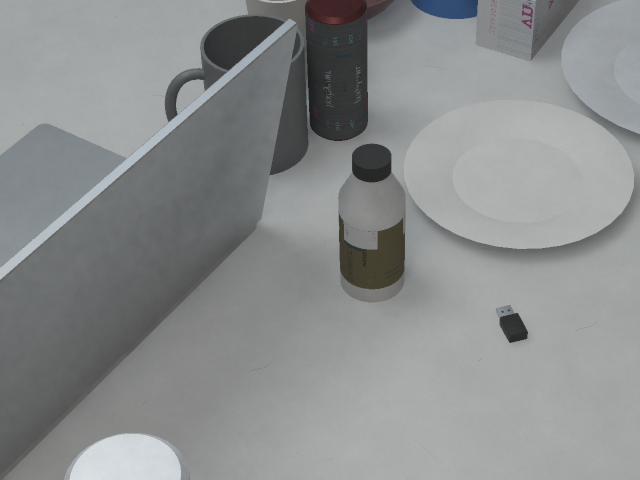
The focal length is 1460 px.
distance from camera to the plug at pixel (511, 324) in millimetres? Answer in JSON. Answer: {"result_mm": 1136}
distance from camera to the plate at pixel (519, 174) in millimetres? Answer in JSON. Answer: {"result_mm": 1273}
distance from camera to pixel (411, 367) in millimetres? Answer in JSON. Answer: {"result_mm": 1119}
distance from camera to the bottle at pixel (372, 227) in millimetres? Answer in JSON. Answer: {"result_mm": 1115}
